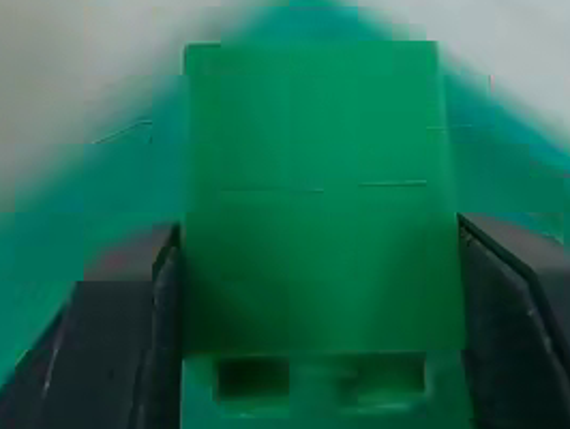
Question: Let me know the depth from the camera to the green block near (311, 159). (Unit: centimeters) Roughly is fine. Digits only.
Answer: 9

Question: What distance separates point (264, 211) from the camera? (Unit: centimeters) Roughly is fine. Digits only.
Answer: 9

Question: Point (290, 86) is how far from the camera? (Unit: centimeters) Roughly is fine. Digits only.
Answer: 10

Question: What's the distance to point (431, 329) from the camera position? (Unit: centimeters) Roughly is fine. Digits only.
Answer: 9

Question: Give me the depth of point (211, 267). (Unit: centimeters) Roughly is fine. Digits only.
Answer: 9

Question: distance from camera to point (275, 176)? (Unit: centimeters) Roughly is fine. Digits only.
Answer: 9

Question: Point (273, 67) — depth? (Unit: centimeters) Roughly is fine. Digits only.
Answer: 10

